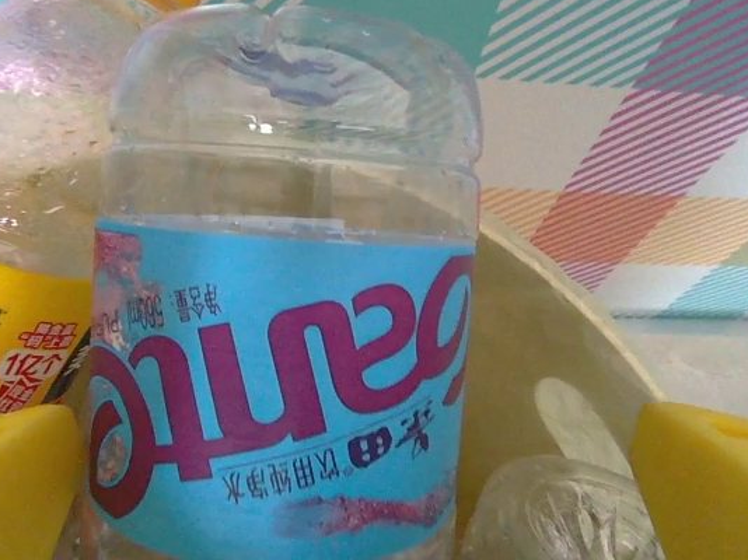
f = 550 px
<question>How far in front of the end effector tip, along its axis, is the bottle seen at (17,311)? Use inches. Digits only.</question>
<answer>1.0</answer>
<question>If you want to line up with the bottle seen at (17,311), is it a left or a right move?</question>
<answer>left</answer>
